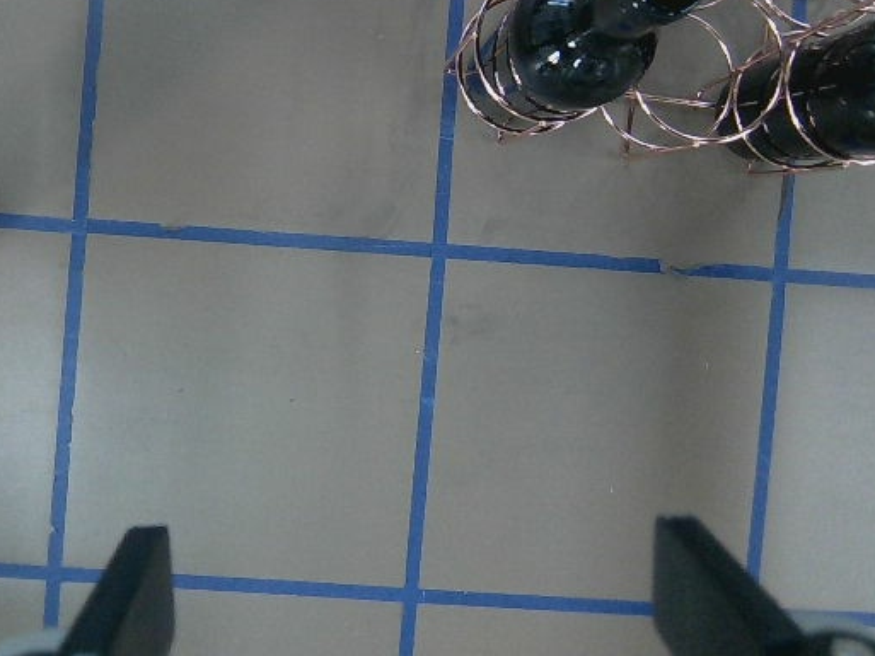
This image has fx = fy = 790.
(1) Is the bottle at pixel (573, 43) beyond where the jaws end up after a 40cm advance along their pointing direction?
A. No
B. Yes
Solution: A.
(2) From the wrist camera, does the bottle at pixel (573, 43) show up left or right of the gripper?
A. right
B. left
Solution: A.
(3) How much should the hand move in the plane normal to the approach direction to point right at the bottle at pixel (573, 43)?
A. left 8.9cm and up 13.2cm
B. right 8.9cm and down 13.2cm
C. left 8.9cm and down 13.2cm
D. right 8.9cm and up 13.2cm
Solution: D.
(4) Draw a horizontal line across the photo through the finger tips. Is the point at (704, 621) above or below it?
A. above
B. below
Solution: B.
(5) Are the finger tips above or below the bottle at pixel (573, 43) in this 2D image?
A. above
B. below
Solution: B.
